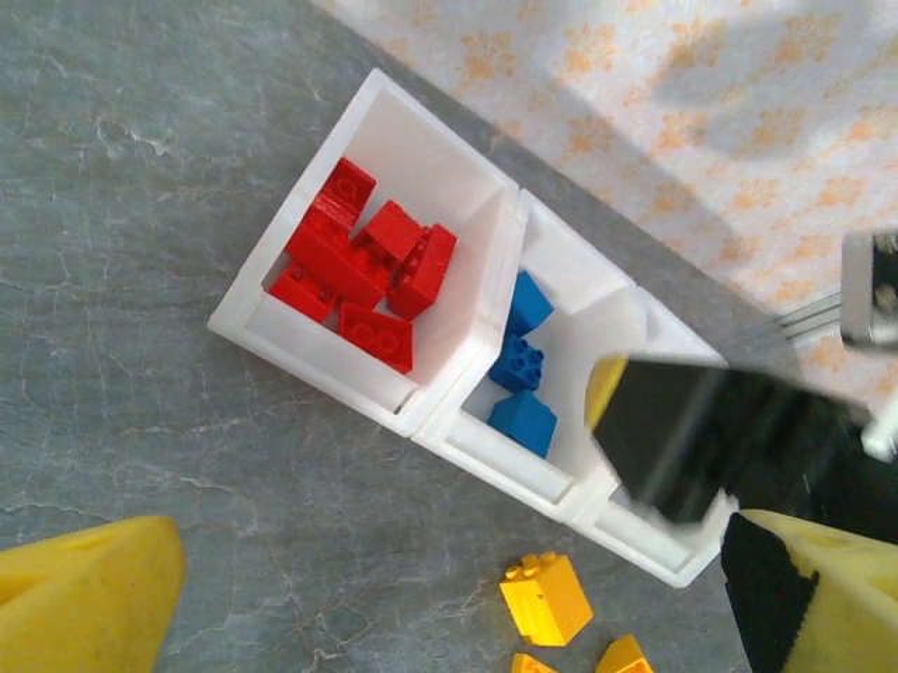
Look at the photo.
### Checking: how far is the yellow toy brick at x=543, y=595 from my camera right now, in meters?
0.310

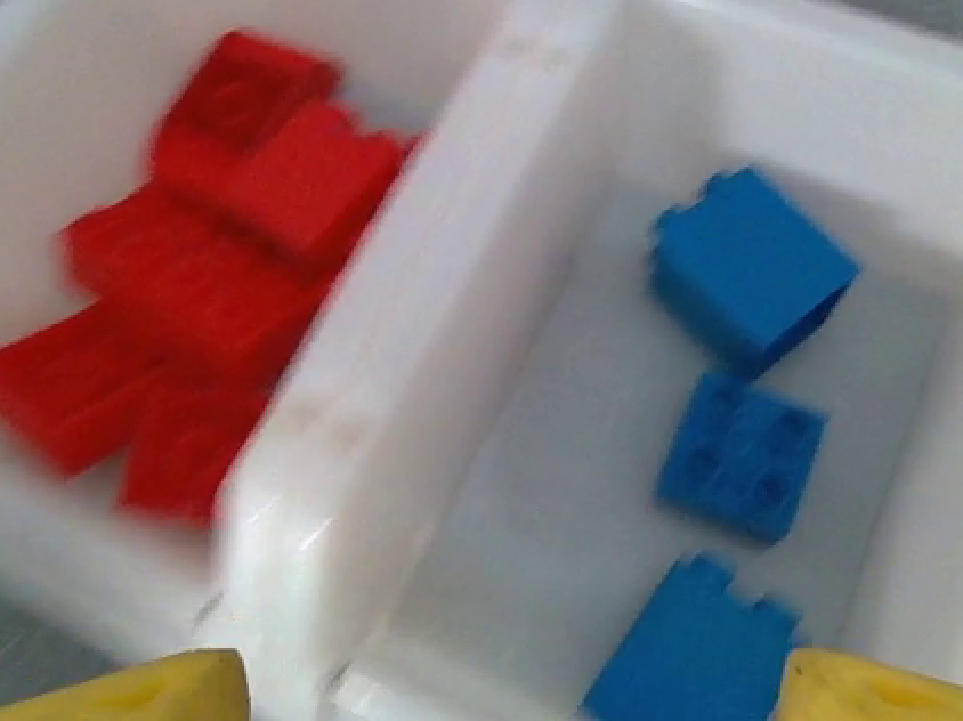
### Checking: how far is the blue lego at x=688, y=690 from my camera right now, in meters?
0.179

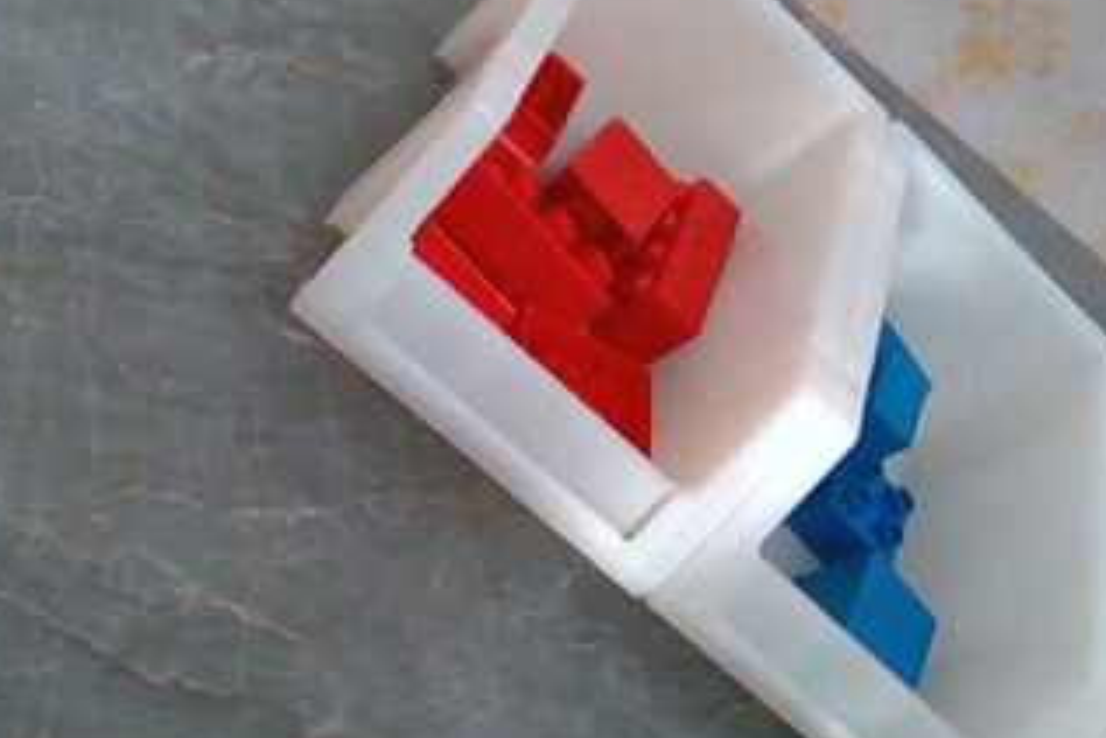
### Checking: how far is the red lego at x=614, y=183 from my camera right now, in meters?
0.412

